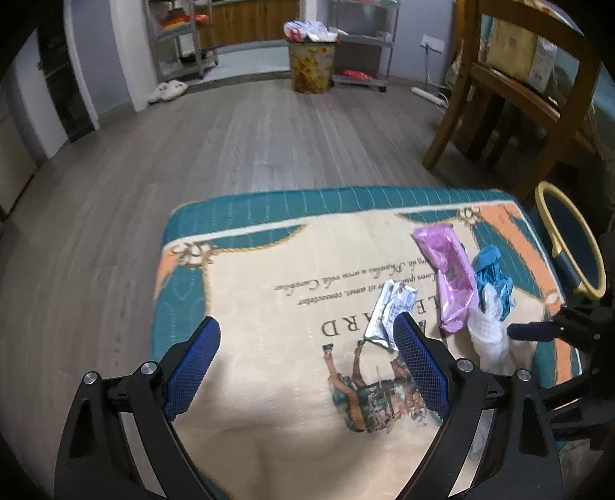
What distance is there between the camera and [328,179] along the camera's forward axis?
619 mm

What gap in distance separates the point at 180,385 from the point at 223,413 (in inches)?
3.99

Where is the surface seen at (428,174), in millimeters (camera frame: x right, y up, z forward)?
(385, 256, 659)

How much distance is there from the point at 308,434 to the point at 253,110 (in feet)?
3.549

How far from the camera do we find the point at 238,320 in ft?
0.586

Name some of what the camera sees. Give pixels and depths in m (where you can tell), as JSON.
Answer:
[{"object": "wooden chair", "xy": [511, 96]}, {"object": "power strip", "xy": [428, 95], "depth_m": 1.077}]

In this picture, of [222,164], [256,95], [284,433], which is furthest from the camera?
[256,95]

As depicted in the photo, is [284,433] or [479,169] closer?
[284,433]

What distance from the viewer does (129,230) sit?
1.697 ft

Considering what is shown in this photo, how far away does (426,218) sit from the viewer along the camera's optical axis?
24.3 centimetres

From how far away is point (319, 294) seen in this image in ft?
0.638

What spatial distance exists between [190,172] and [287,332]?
2.142ft

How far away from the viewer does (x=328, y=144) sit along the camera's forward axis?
2.345 feet

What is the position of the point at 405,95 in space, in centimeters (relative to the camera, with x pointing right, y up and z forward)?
(57.7, 93.7, 108.1)

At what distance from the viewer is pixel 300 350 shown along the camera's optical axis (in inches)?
6.66

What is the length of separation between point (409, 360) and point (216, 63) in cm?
253.9

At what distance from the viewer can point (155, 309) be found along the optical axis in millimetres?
179

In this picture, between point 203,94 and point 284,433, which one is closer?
point 284,433
